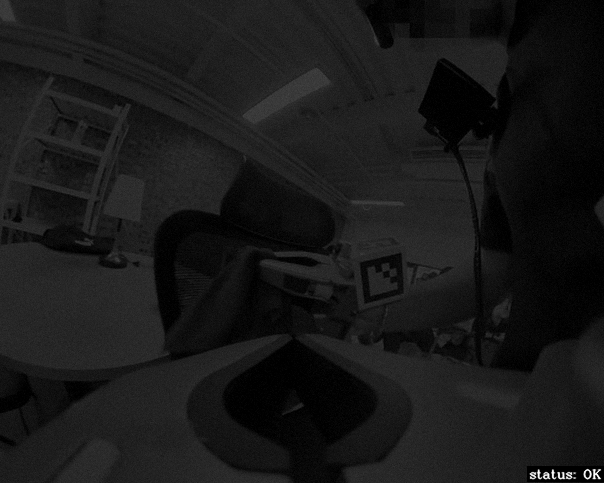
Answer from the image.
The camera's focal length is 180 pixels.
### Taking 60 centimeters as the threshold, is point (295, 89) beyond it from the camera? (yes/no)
yes

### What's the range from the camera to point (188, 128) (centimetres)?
213

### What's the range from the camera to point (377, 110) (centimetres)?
184

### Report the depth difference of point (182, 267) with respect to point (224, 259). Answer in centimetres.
-7

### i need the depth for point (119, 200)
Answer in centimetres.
52

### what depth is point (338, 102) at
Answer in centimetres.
205

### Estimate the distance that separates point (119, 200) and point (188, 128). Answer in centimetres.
235

